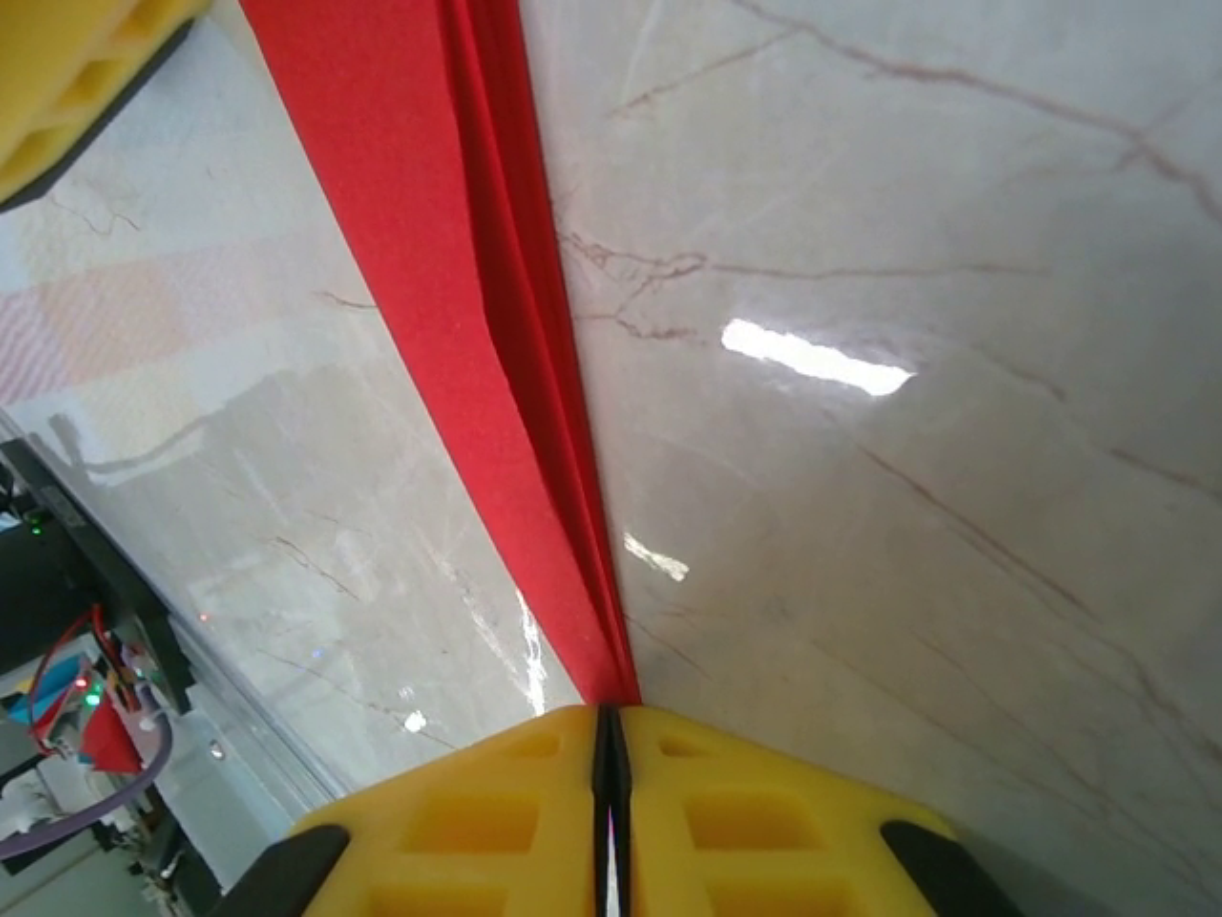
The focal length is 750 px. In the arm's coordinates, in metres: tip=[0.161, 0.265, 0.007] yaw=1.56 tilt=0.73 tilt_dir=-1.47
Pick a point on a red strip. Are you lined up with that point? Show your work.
Red strip: at (405, 94)
Going straight down, the gripper lands at: (624, 734)
Error right in the picture ~ -0.023 m
Error up in the picture ~ 0.072 m
Picture right, in the arm's axes = (cos(yaw), sin(yaw)) = (cos(1.56), sin(1.56)) = (0.011, 1.000)
Picture up, in the arm's axes = (-sin(yaw), cos(yaw)) = (-1.000, 0.011)
Move = error right * picture right + error up * picture up = -0.023 * (0.011, 1.000) + 0.072 * (-1.000, 0.011) = (-0.072, -0.022) m
Goal = tip + move = (0.161, 0.265) + (-0.072, -0.022) = (0.089, 0.243) m
Length of the move = sqrt((-0.072)**2 + (-0.022)**2) = 0.075 m
Lined up (within 0.02 m)? 0.075 >= 0.02, so no
